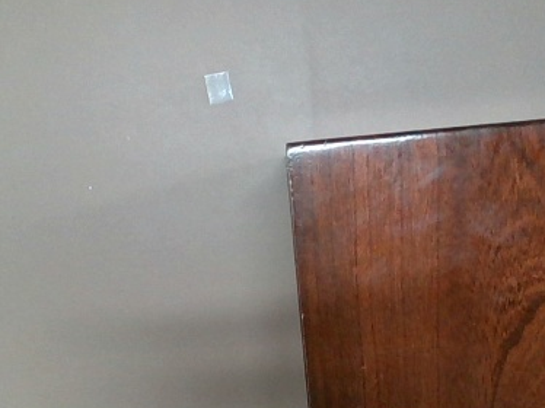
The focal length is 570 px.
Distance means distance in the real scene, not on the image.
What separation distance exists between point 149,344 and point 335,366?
0.274 m

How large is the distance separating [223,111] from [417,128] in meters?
0.194

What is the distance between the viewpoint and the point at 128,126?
57.0cm

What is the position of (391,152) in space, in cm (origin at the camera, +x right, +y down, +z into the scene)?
(7.5, -3.3, 36.3)

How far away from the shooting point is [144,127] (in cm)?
57.0

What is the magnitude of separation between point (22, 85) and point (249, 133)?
9.30 inches

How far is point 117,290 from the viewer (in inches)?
22.73

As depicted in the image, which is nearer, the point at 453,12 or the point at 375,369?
the point at 375,369

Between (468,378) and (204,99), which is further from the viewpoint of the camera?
(204,99)

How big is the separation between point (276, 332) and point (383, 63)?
0.292 m

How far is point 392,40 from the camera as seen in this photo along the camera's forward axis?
0.565m

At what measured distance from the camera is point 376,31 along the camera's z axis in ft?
1.853

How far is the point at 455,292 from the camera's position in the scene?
0.366 metres

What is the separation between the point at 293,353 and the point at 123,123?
0.292 meters

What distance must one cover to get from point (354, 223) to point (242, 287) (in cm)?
23.8

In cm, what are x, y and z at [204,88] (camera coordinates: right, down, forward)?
(-6.8, -11.6, 56.8)

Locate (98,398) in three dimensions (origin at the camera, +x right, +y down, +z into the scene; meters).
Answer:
(-0.183, 0.205, 0.582)

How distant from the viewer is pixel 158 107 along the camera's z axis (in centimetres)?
56.9

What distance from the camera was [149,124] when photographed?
0.570 metres

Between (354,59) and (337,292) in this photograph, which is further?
(354,59)

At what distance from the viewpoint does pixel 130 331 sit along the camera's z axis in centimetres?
57.9
